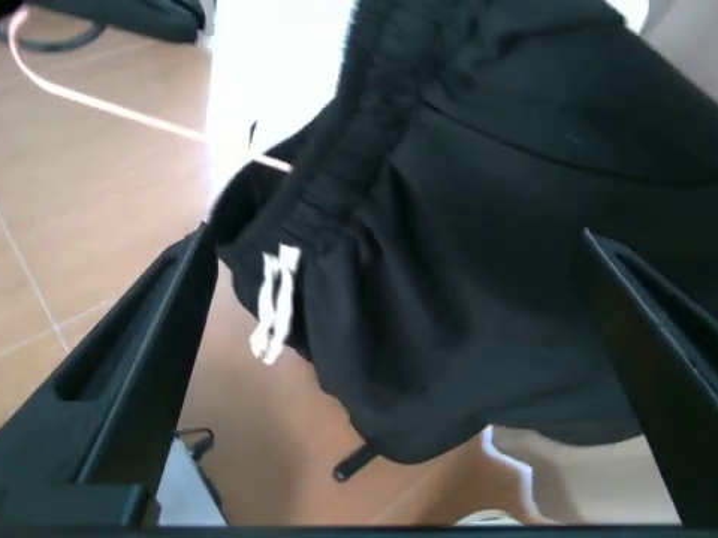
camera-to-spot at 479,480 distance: 1.25 metres.
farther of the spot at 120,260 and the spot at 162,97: The spot at 162,97.
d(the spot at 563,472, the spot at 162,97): 1.64 metres.
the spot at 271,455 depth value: 1.18 metres.
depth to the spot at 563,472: 1.07 metres.
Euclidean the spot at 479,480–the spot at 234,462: 0.63 metres.
